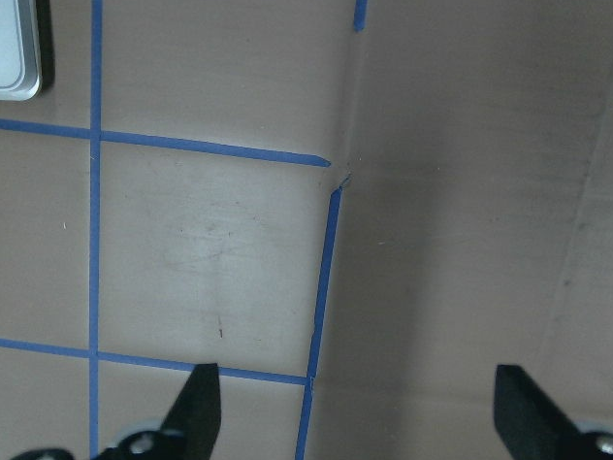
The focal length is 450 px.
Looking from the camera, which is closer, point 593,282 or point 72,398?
point 593,282

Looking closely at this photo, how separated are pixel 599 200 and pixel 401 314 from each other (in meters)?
0.22

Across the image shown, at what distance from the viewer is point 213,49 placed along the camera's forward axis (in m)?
0.42

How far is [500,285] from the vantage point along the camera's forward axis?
1.493 ft

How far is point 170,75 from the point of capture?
16.63 inches

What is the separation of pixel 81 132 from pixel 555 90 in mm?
449

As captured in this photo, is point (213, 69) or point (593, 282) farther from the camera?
point (593, 282)

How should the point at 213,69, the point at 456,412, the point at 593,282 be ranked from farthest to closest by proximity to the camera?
the point at 456,412 → the point at 593,282 → the point at 213,69

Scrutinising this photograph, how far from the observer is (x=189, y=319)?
0.47 meters

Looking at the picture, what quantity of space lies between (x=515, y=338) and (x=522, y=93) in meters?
0.24

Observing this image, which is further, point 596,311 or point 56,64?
point 596,311

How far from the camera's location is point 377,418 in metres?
0.49

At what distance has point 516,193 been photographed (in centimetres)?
43.5

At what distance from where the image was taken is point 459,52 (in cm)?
41.0

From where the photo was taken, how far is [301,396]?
48.7cm

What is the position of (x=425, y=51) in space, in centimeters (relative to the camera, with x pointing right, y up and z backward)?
(10.9, 16.3, -41.1)

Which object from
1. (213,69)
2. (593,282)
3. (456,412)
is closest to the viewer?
(213,69)

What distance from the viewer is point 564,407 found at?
482 millimetres

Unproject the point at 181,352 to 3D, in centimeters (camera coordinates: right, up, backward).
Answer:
(-13.3, -13.1, -48.1)

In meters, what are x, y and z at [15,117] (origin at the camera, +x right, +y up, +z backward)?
(-0.280, 0.108, -0.434)

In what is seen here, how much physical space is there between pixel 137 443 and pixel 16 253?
0.45 meters

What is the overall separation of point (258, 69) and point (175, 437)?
1.206ft

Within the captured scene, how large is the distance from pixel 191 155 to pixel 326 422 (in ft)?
1.04
